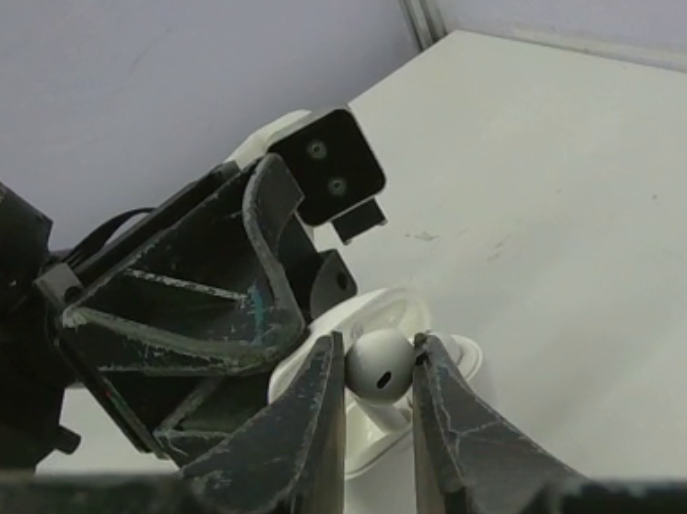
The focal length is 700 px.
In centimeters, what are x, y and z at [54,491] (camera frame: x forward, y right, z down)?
(3.5, -1.4, 1.1)

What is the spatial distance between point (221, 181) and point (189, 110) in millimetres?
518

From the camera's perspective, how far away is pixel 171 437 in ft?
0.685

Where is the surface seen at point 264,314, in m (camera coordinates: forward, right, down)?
(0.182, -0.020, 0.015)

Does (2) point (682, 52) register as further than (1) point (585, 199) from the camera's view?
Yes

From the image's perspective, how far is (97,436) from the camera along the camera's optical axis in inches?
20.80

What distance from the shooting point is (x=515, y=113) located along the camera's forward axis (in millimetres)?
637

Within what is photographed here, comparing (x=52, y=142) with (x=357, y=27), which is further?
(x=357, y=27)

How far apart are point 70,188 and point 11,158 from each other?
6.1cm

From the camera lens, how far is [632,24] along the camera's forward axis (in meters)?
0.605

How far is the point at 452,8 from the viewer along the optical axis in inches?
31.84

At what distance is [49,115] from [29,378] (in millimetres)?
452

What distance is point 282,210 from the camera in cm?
24.8

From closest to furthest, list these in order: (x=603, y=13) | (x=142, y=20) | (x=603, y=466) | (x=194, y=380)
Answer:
(x=194, y=380)
(x=603, y=466)
(x=603, y=13)
(x=142, y=20)

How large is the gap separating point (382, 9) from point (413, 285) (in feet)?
1.433

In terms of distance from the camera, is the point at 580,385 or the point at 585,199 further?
the point at 585,199

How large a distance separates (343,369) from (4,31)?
63.5cm

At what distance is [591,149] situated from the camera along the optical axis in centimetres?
55.3

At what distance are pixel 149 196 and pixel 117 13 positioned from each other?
0.187 metres

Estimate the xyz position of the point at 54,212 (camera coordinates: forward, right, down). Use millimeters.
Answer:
(723, -289, -45)

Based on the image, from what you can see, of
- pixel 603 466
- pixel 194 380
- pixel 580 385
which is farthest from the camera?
pixel 580 385

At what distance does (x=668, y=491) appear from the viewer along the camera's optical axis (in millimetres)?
33

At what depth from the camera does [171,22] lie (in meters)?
0.709
